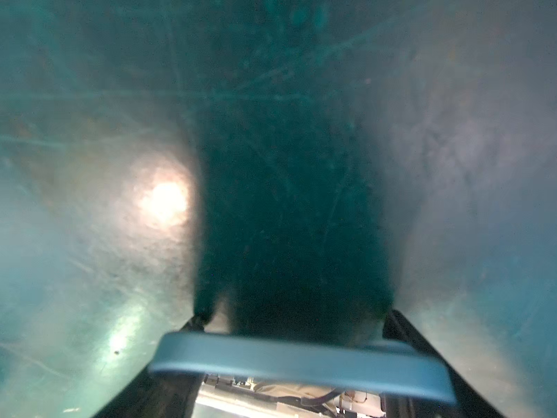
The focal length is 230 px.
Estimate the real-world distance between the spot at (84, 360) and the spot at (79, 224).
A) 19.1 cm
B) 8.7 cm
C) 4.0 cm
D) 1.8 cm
B
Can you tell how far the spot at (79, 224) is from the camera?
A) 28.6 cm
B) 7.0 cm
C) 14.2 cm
B
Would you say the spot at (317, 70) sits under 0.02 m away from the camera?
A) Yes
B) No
B
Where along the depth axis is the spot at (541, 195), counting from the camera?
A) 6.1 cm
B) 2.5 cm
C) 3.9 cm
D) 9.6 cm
A
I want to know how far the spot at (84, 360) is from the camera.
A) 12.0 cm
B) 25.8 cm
A
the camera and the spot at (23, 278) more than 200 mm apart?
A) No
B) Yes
A
